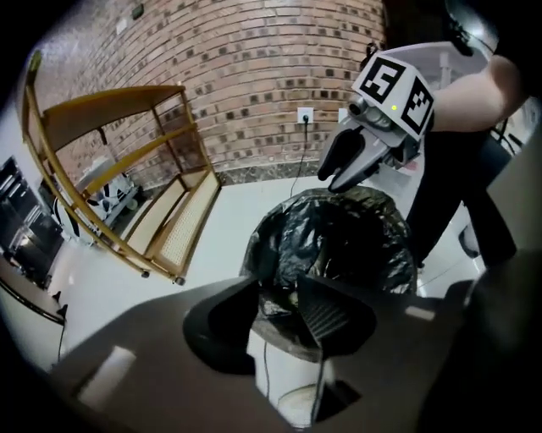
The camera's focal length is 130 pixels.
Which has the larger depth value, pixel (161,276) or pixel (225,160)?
Pixel (225,160).
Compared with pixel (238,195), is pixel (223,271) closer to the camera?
Yes.
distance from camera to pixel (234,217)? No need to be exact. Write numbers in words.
Sixty-five centimetres.
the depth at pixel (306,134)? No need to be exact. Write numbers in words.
Sixty-eight centimetres.
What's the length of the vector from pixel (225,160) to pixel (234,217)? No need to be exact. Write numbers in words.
Forty-one centimetres.
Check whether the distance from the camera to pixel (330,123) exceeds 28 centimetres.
Yes.
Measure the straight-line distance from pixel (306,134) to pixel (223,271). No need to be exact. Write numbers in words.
Eighty-three centimetres.
